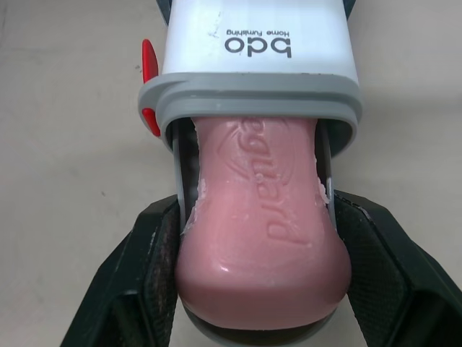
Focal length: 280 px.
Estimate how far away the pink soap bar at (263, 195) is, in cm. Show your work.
Physical size: about 5.5 cm
Endpoints: (263, 118), (263, 329)
Size in pixels = 329 - 118 = 211 px
Distance = focal length * physical size / size in pixels = 280 * 5.5 / 211 = 7.3 cm
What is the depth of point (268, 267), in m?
0.07
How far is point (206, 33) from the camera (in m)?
0.09
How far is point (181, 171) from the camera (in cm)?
9.4
